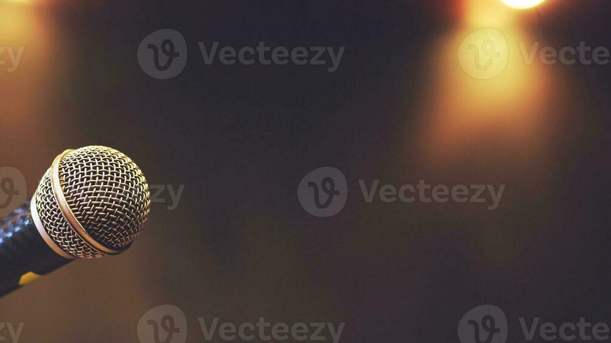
<question>Not the length, the width: how wide is the microphone head?</question>
<answer>5.1 cm.</answer>
<question>What's the depth to the microphone head?</question>
<answer>33.4 cm.</answer>
<question>Can you tell how far the microphone is from the camera?</question>
<answer>35.8 cm.</answer>
